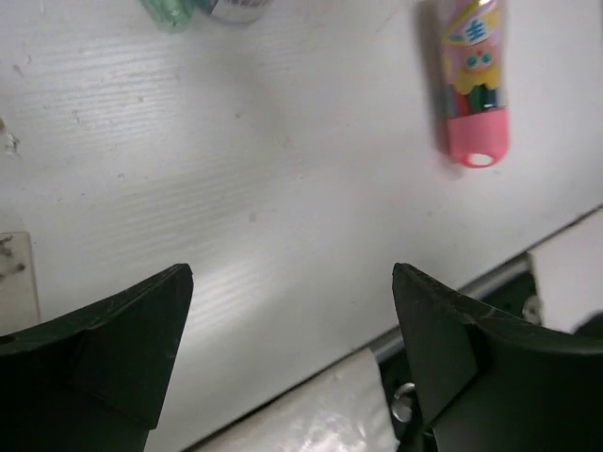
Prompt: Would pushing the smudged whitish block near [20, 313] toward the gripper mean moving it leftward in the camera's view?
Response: no

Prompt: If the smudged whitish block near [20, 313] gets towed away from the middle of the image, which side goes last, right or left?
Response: right

